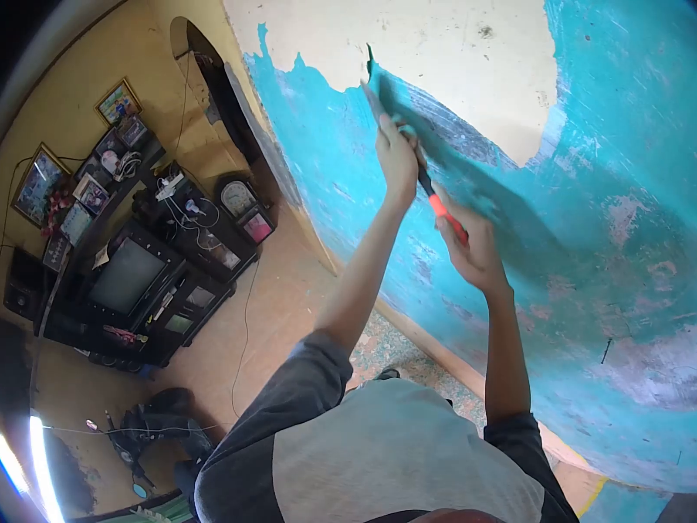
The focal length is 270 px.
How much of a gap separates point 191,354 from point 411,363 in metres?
2.01

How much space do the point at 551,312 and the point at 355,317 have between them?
43.9 cm

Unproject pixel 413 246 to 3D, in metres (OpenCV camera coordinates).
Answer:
(0.192, -0.044, 0.778)

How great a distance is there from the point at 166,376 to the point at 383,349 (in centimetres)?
205.0

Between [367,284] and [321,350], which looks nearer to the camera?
[321,350]

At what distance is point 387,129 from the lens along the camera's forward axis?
365 millimetres

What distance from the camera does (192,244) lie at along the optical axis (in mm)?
1739

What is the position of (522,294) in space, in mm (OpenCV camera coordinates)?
(394, 74, 514)

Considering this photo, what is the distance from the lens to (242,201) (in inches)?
89.67

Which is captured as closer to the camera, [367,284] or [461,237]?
[461,237]

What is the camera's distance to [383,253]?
0.40 meters

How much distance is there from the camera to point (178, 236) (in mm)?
1657

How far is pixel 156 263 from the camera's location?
5.044ft

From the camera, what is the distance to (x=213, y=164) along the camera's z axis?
1811 mm

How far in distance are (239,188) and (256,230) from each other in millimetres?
448

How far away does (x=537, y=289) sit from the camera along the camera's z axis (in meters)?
0.45

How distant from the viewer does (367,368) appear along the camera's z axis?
6.540 ft

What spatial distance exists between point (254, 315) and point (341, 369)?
2.19 m

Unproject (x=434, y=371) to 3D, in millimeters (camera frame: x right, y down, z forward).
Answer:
(682, 885, 1945)

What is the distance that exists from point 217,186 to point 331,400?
83.49 inches
